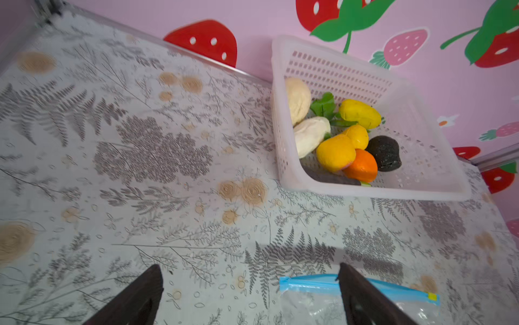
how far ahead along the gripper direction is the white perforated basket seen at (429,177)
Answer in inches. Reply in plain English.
Moving straight along its axis, the tool tip reaches the level of the white perforated basket seen at (429,177) after 9.8 inches.
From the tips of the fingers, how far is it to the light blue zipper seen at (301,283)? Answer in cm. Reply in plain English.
Measured at the fingertips, my distance to the light blue zipper seen at (301,283) is 15.7 centimetres.
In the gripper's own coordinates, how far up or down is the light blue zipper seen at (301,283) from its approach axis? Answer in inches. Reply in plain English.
The TCP, moving up or down in the gripper's frame to center on the light blue zipper seen at (301,283), needs to go 4.8 inches down.
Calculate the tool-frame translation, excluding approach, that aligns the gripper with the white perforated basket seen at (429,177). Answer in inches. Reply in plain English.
Aligning the claw with the white perforated basket seen at (429,177) in the tool frame takes 14.1 inches right and 3.3 inches down.
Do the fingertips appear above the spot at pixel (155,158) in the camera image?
No.
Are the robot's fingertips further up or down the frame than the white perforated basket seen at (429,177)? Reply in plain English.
The robot's fingertips are further down in the frame.
